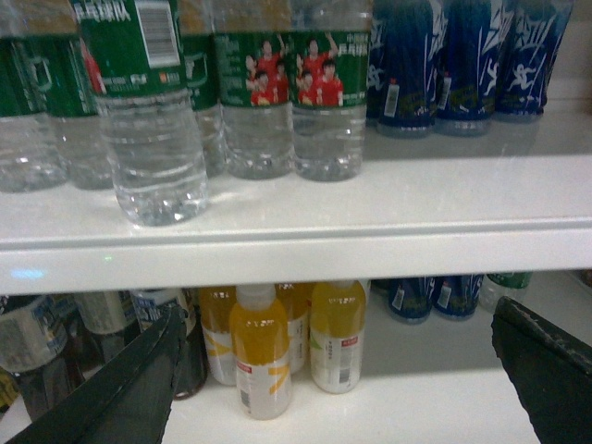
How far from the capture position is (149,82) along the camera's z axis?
0.205 metres

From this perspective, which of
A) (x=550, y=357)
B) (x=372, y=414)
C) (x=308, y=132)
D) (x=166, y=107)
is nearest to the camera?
(x=550, y=357)

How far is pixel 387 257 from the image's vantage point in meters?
0.247

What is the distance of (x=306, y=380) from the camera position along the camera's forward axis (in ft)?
1.589

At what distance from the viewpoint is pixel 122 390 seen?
6.9 cm

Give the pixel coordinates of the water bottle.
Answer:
[153, 111]

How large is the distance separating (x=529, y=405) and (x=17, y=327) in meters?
0.437

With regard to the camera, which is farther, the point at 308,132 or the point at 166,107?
the point at 308,132

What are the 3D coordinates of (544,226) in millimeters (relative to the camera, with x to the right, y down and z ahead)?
(170, -2, 257)

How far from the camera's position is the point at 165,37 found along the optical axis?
20.3 cm

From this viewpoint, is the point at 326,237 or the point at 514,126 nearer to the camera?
the point at 326,237

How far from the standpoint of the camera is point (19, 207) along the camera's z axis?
28.0 centimetres

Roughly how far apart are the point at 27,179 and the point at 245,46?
211mm

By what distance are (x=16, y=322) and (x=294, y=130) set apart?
0.329 metres

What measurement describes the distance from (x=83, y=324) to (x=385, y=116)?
451 millimetres

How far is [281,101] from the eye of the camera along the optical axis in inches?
11.69

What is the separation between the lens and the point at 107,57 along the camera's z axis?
0.641 ft

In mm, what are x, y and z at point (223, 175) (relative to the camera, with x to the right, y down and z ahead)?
(-72, -49, 336)
